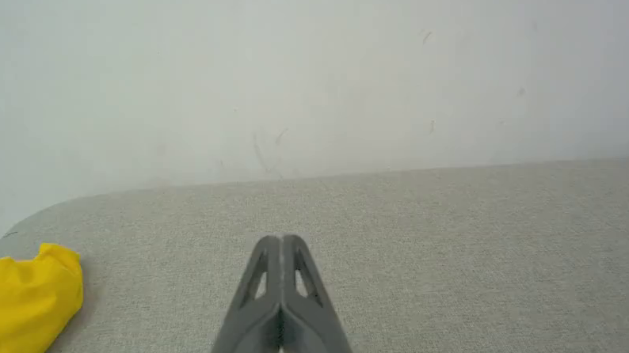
How far does the camera sit from the point at <128, 113>?
=> 53.7 cm
Please tell me the depth of the point at <246, 18> as seen from the camera.
=> 48.9 cm
From where this photo was taken, how far away is the point at <259, 5>?
=> 48.3 cm
For the point at <597, 13> and the point at <425, 327>, which is farther from the camera?
=> the point at <597, 13>
Given 69 cm, is the point at <426, 283> nearer the camera than that?
=> yep
How far from the camera would you say the point at <180, 208> is?
=> 40.5 cm
How distant is the point at <128, 113> from the point at <246, 18>?
=> 21.2 cm
